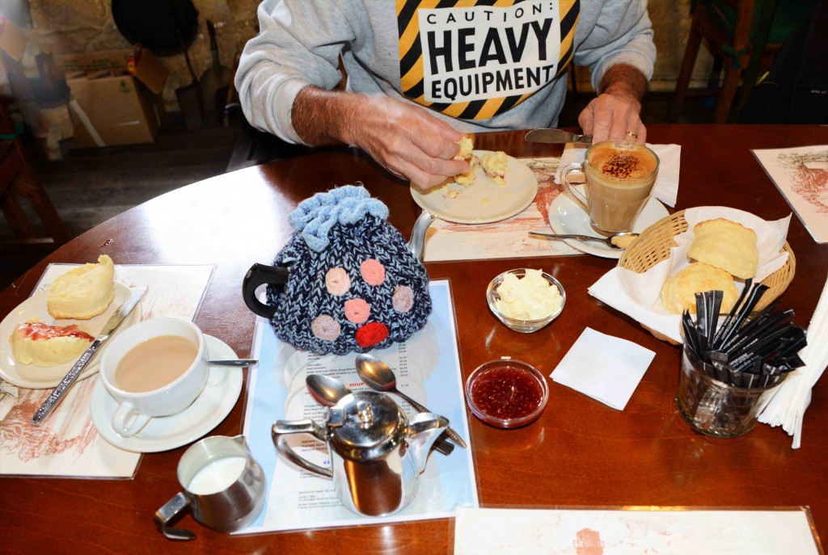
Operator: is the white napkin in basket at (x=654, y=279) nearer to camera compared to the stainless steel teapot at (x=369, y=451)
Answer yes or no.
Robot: no
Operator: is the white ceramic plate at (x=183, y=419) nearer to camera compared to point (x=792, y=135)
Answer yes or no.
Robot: yes
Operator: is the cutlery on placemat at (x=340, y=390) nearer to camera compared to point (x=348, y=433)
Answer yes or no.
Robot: no
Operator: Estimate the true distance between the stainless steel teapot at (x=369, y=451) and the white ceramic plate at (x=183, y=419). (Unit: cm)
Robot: I get 21.8 centimeters.
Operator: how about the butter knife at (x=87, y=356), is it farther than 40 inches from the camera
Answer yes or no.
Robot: no
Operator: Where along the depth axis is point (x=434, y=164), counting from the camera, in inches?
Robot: It's roughly 37.0 inches from the lens.
